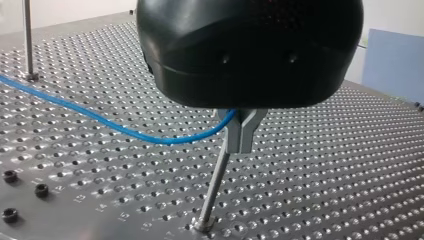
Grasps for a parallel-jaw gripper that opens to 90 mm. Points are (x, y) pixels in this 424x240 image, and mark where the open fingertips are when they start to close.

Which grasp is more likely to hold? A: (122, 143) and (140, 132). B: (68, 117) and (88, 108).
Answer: A

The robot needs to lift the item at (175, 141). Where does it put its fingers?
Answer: [[148, 152], [161, 145]]

